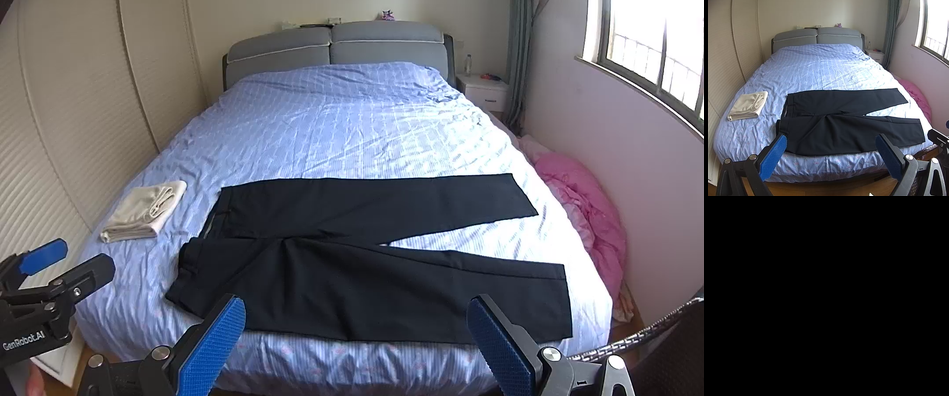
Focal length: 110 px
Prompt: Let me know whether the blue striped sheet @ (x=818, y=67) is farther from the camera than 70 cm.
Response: Yes.

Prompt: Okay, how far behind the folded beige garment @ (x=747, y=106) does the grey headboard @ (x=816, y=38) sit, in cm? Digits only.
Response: 123.1

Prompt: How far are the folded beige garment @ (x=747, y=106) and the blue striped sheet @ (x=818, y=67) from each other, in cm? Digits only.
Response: 77.6

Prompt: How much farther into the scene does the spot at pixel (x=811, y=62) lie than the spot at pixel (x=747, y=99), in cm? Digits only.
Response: 59.5

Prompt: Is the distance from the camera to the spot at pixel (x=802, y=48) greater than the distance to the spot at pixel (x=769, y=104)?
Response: Yes.

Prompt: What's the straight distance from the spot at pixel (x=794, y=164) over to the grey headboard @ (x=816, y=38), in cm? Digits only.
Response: 202.7

